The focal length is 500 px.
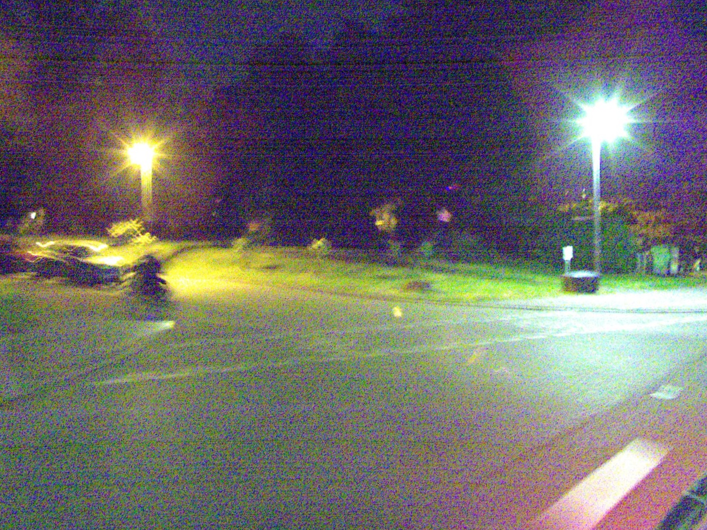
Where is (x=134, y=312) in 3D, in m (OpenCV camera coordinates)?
(-4.65, 0.97, 10.19)

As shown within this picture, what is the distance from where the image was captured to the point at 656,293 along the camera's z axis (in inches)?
707

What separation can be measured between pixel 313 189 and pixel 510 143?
1239cm

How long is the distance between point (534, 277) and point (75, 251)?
18.9 m

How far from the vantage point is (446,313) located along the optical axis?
11759 millimetres

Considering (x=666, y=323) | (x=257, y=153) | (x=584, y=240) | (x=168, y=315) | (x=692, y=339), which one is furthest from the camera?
(x=257, y=153)

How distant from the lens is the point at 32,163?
109 ft

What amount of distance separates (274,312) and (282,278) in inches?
350

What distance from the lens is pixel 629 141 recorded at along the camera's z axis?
31923 millimetres

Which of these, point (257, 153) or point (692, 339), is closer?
point (692, 339)

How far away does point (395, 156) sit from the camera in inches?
1077

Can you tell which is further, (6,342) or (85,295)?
(85,295)

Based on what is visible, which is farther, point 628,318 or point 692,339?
point 628,318

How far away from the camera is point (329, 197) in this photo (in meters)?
32.3

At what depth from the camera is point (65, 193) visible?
37296 mm

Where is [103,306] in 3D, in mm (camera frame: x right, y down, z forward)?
(-5667, 912, 10800)

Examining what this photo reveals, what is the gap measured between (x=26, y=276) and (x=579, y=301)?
19.6 metres

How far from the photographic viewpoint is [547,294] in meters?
16.3

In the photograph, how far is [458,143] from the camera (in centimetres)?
2868

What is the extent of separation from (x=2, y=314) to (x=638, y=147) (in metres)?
34.4

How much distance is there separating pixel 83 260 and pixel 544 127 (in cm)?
3087

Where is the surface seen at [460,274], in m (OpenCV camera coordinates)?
(4.49, 0.34, 21.77)

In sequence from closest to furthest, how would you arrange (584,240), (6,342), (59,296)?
(6,342), (59,296), (584,240)
